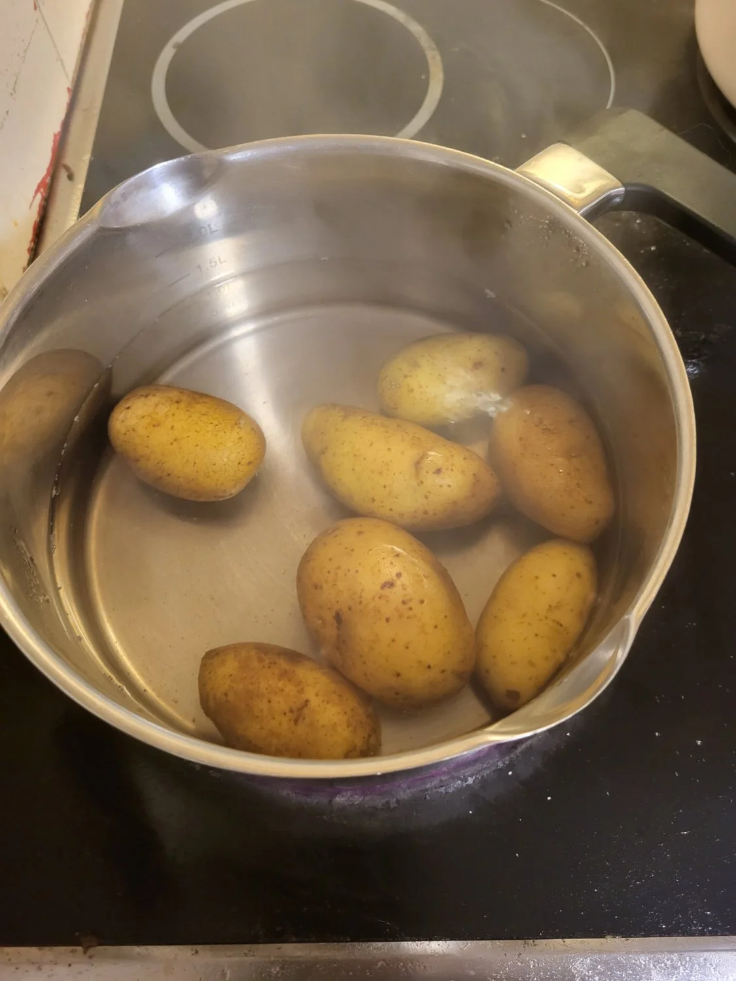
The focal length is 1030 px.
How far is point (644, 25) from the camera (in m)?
0.432
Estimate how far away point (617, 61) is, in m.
0.425
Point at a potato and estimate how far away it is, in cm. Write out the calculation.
Position in the image: (398, 470)
Opposite edges: (301, 431), (492, 505)
Size in the image = √((492 - 301)² + (505 - 431)²) = 205 px
True size ≈ 7.2 cm
Depth = focal length · true size / size in the image = 1030 · 7.2 / 205 = 36.2 cm
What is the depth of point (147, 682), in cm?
35.9
